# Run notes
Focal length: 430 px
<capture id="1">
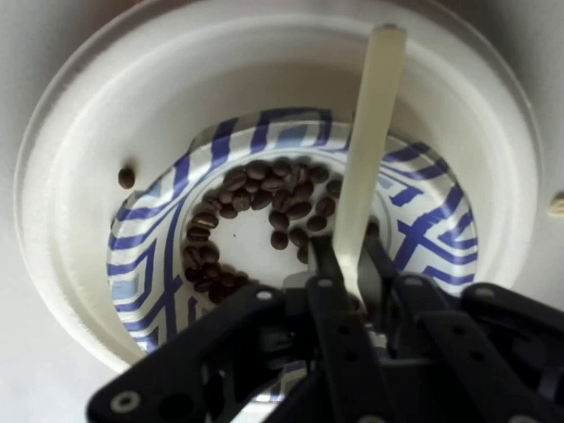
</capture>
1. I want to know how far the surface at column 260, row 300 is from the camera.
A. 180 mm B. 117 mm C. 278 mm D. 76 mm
B. 117 mm
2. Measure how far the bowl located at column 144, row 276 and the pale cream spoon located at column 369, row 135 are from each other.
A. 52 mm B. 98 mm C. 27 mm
B. 98 mm
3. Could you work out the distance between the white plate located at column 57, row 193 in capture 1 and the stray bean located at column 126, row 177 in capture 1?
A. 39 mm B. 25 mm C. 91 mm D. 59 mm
B. 25 mm
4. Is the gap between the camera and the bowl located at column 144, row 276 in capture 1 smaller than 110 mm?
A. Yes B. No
B. No
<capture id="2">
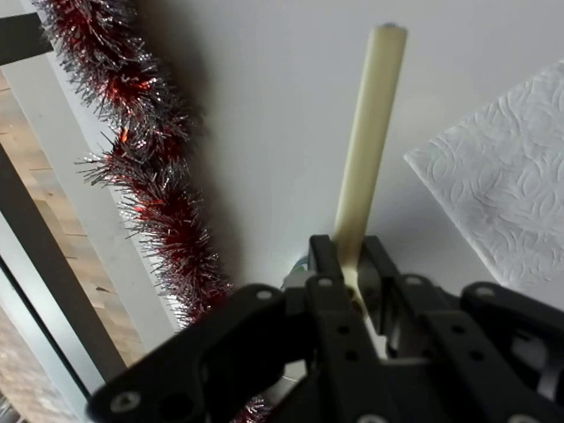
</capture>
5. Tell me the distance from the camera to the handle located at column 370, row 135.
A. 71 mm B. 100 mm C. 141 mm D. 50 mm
C. 141 mm
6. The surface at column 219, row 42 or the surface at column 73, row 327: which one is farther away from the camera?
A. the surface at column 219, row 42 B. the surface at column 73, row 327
B. the surface at column 73, row 327
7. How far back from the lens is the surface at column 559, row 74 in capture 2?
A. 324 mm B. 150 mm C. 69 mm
A. 324 mm
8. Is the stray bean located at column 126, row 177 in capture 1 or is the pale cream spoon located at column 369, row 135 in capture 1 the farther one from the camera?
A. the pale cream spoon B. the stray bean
B. the stray bean
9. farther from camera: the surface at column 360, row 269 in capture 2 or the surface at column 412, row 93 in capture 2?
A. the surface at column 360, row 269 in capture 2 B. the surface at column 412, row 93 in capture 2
B. the surface at column 412, row 93 in capture 2
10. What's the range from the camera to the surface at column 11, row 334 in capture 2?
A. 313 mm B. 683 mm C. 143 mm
B. 683 mm
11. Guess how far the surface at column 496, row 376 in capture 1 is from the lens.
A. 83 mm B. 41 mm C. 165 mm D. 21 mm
A. 83 mm
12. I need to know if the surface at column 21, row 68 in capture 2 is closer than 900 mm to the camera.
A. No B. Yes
B. Yes
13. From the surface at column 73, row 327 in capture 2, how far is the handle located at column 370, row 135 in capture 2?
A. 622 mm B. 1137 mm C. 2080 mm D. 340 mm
A. 622 mm
